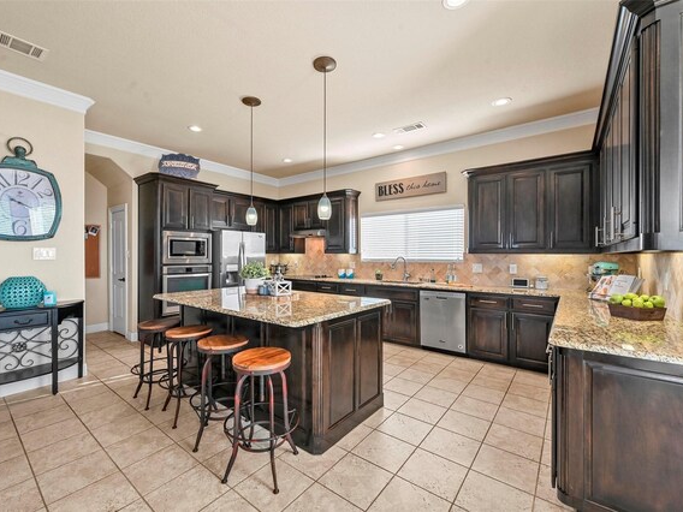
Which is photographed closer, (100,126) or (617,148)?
(617,148)

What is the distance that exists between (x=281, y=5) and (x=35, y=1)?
1681 millimetres

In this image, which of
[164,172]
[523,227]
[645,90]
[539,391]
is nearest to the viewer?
[645,90]

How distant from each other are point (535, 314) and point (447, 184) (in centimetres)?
224

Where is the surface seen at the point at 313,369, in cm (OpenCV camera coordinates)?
(-20, 79, 221)

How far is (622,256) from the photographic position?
152 inches

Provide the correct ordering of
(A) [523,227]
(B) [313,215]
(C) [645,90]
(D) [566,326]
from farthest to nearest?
(B) [313,215] → (A) [523,227] → (D) [566,326] → (C) [645,90]

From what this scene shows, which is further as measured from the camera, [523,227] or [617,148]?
[523,227]

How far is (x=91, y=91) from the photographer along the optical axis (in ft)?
10.8

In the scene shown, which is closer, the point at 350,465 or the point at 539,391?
the point at 350,465

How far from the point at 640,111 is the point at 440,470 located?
7.59 feet

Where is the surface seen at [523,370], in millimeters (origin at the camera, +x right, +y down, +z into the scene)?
(2166, 1369, 3873)

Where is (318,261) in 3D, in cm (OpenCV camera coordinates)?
(-51, 11, 675)

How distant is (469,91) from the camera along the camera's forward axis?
341 centimetres

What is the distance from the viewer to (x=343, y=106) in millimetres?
3720

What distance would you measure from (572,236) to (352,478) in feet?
11.8

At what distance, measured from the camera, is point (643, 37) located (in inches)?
61.8

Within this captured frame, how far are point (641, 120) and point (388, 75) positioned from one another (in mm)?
2073

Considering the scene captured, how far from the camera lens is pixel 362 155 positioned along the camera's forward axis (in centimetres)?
565

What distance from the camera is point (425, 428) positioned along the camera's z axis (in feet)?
8.47

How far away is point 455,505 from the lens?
5.89 ft

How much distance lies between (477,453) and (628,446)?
947 millimetres

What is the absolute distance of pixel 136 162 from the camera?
4904mm
